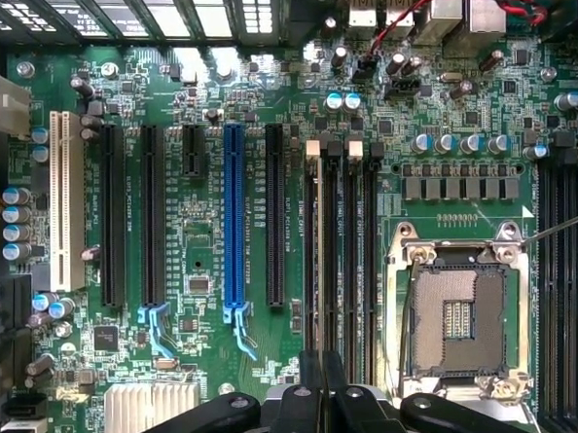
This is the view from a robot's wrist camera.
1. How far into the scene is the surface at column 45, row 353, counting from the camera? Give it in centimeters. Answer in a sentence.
From the viewpoint of this photo, the surface at column 45, row 353 is 19.4 cm away.
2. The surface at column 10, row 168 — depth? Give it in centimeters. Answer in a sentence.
The depth of the surface at column 10, row 168 is 19.3 cm.
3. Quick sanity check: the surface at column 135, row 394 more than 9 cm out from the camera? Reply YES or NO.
YES
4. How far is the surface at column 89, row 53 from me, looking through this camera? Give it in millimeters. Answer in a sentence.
Along the camera's viewing axis, the surface at column 89, row 53 is 195 mm out.
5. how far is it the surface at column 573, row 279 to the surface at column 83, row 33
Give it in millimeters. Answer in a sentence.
The estimated distance from the surface at column 83, row 33 to the surface at column 573, row 279 is 279 mm.
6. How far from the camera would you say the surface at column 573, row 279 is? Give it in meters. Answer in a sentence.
In camera coordinates, the surface at column 573, row 279 has a depth of 0.200 m.
